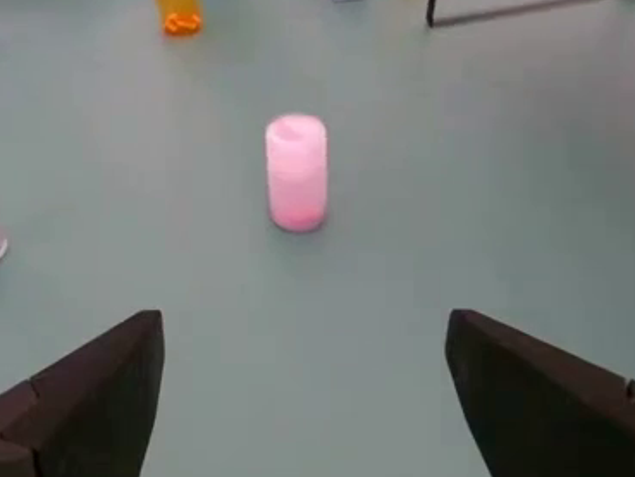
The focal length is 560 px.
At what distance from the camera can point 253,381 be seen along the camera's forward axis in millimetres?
257

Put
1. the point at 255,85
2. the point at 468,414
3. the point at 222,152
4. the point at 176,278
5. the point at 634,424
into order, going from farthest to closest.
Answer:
1. the point at 255,85
2. the point at 222,152
3. the point at 176,278
4. the point at 468,414
5. the point at 634,424

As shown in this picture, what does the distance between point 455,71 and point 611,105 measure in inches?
4.37

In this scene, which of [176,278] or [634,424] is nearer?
[634,424]

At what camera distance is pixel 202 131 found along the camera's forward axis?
398 mm

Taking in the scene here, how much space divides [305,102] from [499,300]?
212mm

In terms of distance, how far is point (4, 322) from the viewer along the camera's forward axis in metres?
0.276

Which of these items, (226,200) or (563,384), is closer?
(563,384)

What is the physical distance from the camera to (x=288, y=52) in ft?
1.570

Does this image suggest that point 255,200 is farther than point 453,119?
No

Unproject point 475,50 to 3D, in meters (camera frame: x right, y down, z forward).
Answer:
(0.128, -0.154, 0.475)

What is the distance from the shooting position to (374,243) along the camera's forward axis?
0.319 meters

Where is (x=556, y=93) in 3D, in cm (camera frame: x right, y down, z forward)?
(17.2, -10.5, 42.7)

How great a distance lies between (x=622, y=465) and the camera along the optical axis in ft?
0.221

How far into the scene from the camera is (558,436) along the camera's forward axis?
7.8 centimetres

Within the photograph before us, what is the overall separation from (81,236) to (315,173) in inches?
5.76

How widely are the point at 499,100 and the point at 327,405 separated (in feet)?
0.901

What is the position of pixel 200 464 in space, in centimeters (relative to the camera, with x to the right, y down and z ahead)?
(-4.9, 9.4, 22.9)

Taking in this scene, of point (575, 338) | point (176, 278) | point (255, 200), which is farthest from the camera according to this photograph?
point (255, 200)

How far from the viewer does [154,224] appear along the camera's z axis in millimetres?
330

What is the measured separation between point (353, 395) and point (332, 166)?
164mm

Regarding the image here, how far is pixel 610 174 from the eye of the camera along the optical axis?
1.187 feet

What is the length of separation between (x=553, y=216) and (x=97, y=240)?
26.6cm
